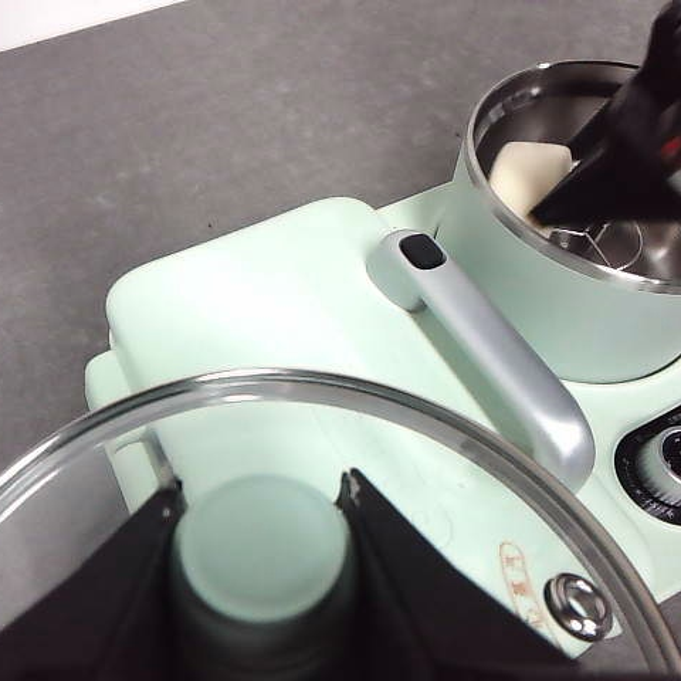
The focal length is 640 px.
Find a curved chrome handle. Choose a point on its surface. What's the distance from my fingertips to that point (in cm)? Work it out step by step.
Where the fingertips would meet: pixel (268, 496), depth: about 12.3 cm
Curved chrome handle: pixel (412, 270), depth: about 29.8 cm
Forward = object depth - fingertip depth = 29.8 - 12.3 = 17.5 cm
Right of the fingertips: about 6.8 cm
Down from the fingertips: about -6.3 cm
Total distance = sqrt(forward^2 + right^2 + down^2) = sqrt(17.5^2 + 6.8^2 + (-6.3)^2) = 19.8 cm
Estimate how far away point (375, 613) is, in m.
0.086
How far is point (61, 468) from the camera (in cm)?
15.5
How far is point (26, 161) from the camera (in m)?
0.521
